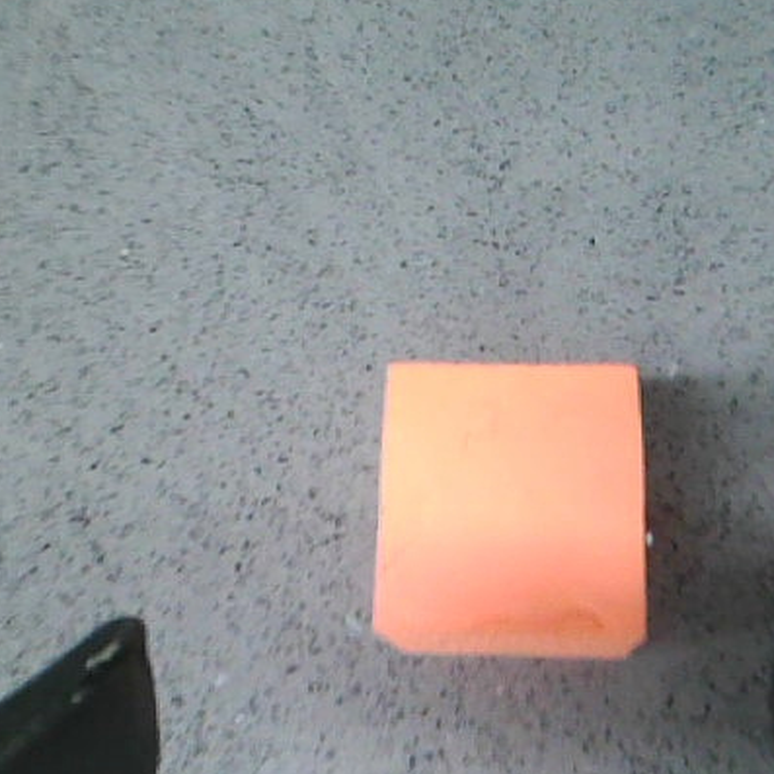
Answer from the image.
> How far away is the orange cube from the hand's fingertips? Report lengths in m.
0.106m
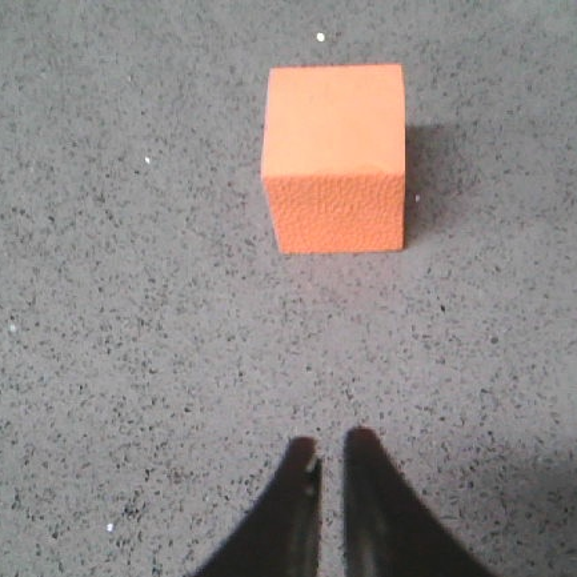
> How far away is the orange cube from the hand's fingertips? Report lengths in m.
0.198m
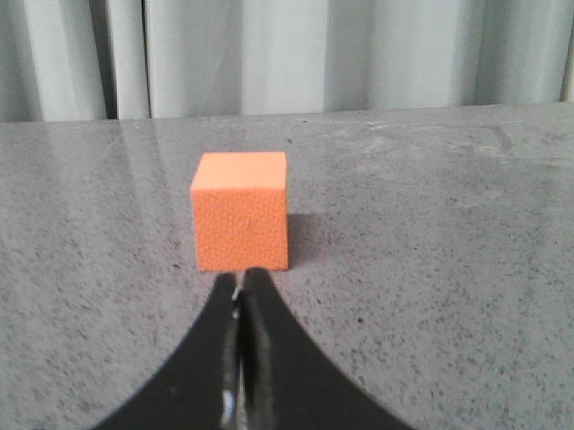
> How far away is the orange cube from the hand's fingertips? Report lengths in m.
0.196m
